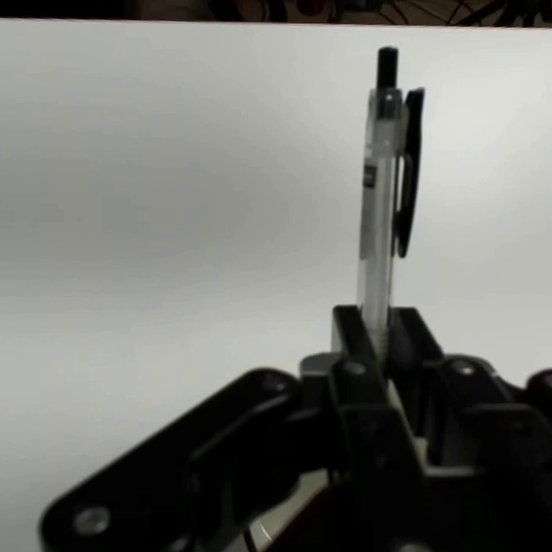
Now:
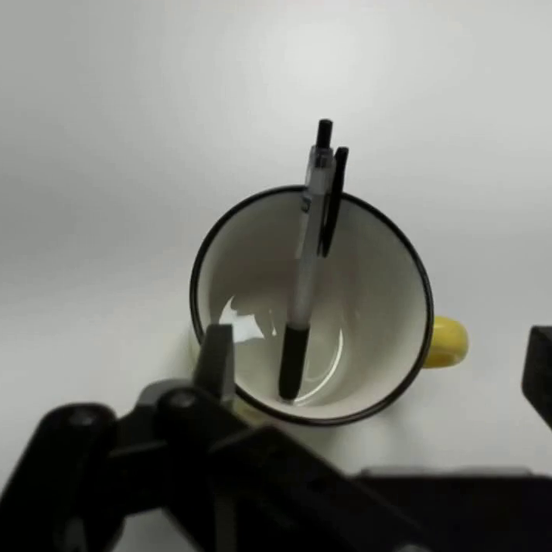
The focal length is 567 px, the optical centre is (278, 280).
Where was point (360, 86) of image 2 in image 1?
[477, 244]
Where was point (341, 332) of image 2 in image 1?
hidden
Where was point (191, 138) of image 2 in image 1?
[298, 259]
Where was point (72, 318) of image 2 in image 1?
[143, 405]
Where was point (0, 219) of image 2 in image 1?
[110, 296]
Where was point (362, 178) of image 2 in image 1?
[454, 338]
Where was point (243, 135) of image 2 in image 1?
[348, 268]
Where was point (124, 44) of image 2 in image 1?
[263, 158]
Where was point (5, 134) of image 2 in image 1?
[137, 219]
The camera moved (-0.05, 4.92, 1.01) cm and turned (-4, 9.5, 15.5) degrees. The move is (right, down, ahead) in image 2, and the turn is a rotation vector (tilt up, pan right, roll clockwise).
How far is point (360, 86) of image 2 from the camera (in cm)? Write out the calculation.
Match in image 1: (477, 244)
Lens distortion: small
Corrected for the turn = (477, 244) rotated by (4, -9.5, -15.5) degrees = (357, 169)
Disparity in y = 169 − 86 = 83 px
Pixels from centre = 169 − 280 = -111 px
Depth = (focal length × move down − pixels from centre × move ahead) ÷ disparity = (567 × 4.92 − (-111) × 1.01) ÷ 83 = (2789.64 − (-112.11)) ÷ 83 = 2901.75 ÷ 83 = 35.0 cm
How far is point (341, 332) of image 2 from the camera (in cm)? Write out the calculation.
Match in image 1: hidden, so can't triangulate
Estimated depth ≈ 28.1 cm
